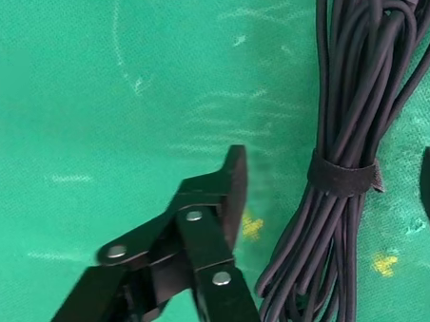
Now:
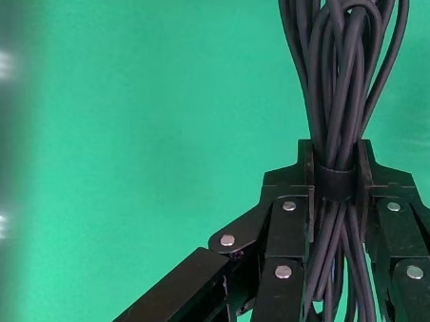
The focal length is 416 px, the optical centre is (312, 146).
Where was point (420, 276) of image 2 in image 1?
on the gripper
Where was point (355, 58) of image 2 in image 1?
moved
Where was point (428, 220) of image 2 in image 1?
on the gripper
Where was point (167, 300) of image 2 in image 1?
on the gripper
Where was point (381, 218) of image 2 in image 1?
on the gripper
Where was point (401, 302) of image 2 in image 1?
on the gripper
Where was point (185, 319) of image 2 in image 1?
on the gripper
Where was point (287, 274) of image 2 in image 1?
on the gripper
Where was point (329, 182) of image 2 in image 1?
moved
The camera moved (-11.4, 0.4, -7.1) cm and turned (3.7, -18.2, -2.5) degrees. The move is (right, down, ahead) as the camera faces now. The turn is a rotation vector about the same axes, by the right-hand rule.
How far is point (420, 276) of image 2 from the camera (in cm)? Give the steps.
Same point in image 1: it moves with the camera, so can't triangulate
Depth ≈ 9.1 cm
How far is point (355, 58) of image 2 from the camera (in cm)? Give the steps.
Same point in image 1: it moved, so can't triangulate
Depth ≈ 13.8 cm
